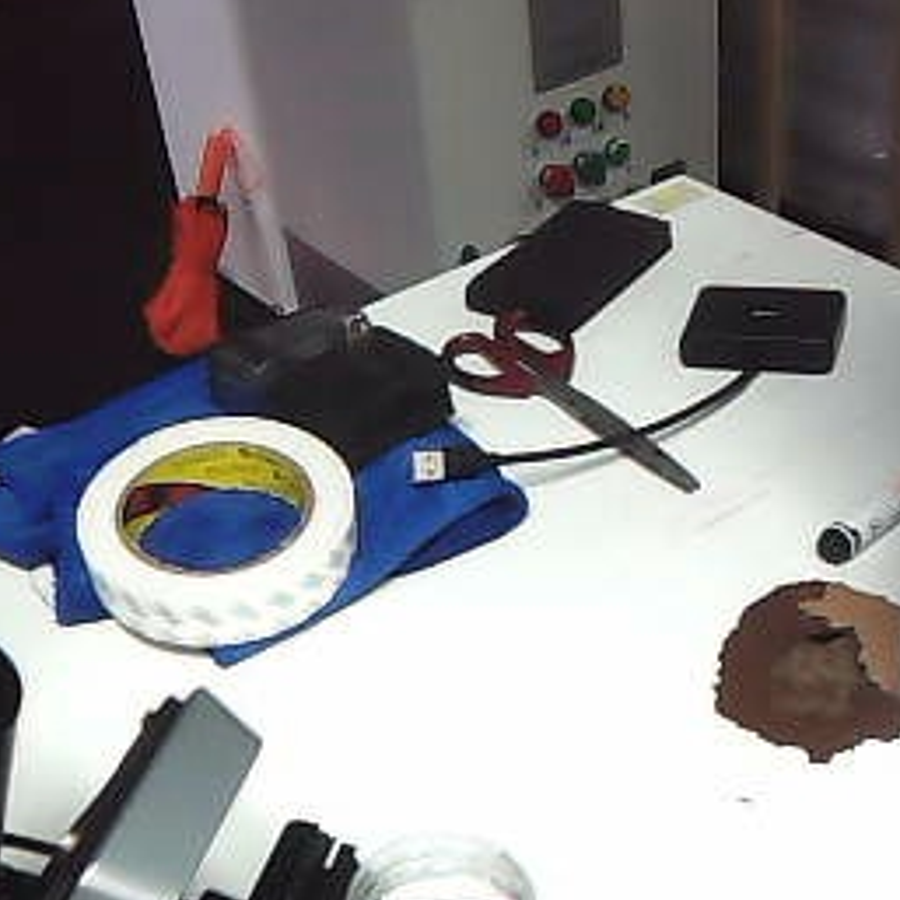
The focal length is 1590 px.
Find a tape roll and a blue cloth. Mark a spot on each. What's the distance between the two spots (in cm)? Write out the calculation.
Tape roll: pixel (271, 593), depth: about 64.9 cm
Blue cloth: pixel (411, 523), depth: about 69.2 cm
Offset in the image plane: about 6.4 cm
Depth offset = 69.2 - 64.9 = 4.3 cm
Distance = sqrt(offset in the image plane^2 + depth offset^2) = sqrt(6.4^2 + 4.3^2) = 7.7 cm
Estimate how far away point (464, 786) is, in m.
0.594
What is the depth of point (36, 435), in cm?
78.2
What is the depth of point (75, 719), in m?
0.647
